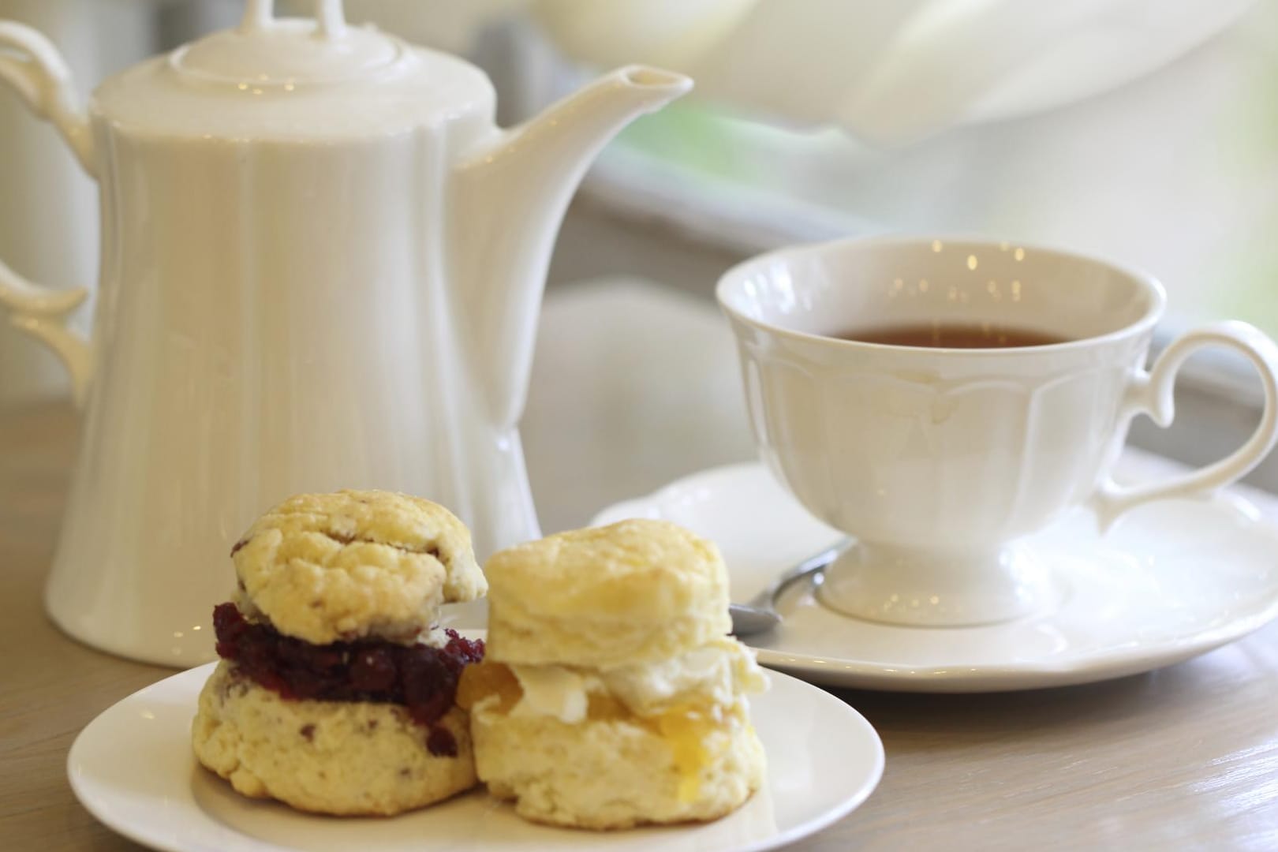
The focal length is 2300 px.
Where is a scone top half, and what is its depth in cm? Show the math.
Location: (354, 565)
Edges: (237, 569), (474, 560)
Apparent size = √((474 − 237)² + (569 − 560)²) = 237 px
Real size ≈ 4.9 cm
Depth = focal length × real size / apparent size = 2300 × 4.9 / 237 = 47.6 cm
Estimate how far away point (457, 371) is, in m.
0.578
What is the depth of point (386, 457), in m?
0.564
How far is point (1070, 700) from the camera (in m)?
0.544
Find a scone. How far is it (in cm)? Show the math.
Location: (342, 657)
Edges: (315, 810), (373, 493)
Apparent size = √((373 − 315)² + (810 − 493)²) = 322 px
Real size ≈ 6.6 cm
Depth = focal length × real size / apparent size = 2300 × 6.6 / 322 = 47.1 cm
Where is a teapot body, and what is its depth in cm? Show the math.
Location: (266, 367)
Edges: (109, 647), (412, 129)
Apparent size = √((412 − 109)² + (647 − 129)²) = 600 px
Real size ≈ 14.5 cm
Depth = focal length × real size / apparent size = 2300 × 14.5 / 600 = 55.6 cm
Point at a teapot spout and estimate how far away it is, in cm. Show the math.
Location: (529, 221)
Edges: (476, 385), (622, 68)
Apparent size = √((622 − 476)² + (385 − 68)²) = 349 px
Real size ≈ 8.8 cm
Depth = focal length × real size / apparent size = 2300 × 8.8 / 349 = 58.0 cm
